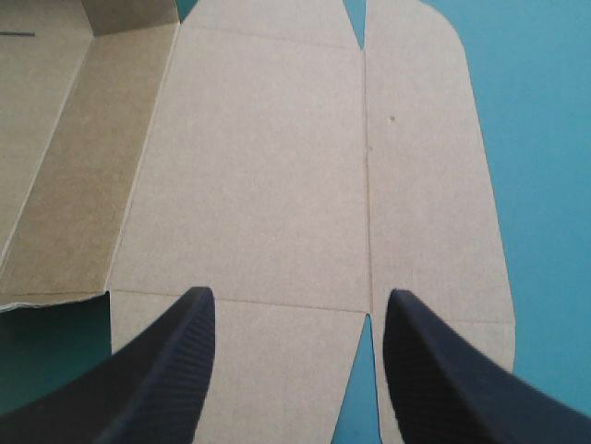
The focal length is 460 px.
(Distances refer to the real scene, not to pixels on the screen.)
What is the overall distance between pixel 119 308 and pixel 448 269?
0.774ft

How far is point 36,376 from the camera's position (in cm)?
30.2

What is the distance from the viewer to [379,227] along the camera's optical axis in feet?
1.173

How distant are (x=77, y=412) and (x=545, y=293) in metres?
0.345

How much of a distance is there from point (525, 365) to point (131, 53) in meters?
0.423

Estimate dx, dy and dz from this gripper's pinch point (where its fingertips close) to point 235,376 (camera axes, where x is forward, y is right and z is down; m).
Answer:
(0.170, -0.039, 0.080)

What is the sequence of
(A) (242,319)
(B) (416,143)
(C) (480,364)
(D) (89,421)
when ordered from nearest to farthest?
1. (D) (89,421)
2. (C) (480,364)
3. (A) (242,319)
4. (B) (416,143)

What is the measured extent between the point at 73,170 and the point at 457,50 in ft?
1.229

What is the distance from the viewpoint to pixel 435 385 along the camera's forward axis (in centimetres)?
8.5

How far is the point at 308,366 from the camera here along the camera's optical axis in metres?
0.301

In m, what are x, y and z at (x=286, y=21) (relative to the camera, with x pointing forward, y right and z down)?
(0.472, -0.008, -0.184)

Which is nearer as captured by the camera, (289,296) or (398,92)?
(289,296)

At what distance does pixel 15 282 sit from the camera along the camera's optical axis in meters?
0.329

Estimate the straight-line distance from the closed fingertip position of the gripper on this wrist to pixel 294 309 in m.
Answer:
0.203

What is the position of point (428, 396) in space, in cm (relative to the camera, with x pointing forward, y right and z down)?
(8.8, 2.6, 3.7)

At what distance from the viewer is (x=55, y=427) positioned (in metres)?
0.061

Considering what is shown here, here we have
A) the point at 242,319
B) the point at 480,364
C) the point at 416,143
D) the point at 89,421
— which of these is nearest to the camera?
the point at 89,421

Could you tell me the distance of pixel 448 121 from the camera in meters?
0.413

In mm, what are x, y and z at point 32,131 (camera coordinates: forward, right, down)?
(403, -229, -60)

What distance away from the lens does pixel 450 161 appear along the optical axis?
391mm

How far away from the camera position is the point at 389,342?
0.116 metres

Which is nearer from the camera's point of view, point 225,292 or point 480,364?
point 480,364

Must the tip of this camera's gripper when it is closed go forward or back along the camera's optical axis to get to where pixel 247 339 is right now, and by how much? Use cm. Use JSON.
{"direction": "forward", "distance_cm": 18.4}

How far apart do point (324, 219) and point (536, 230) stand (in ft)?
0.542

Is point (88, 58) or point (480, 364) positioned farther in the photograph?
point (88, 58)

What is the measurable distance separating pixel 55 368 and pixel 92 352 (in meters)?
0.024

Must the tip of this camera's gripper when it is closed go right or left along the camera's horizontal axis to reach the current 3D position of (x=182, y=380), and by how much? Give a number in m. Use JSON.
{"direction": "left", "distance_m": 0.024}
